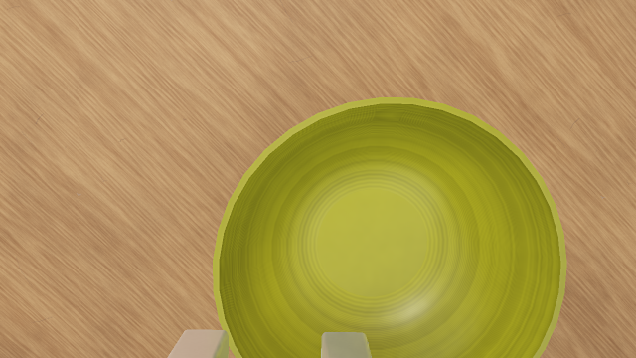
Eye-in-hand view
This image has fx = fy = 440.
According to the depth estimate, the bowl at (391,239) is 11 inches from the camera.
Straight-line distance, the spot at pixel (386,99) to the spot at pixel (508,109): 4 inches.
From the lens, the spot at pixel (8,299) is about 11 inches away.
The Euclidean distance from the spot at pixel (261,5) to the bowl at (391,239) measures 6 inches.
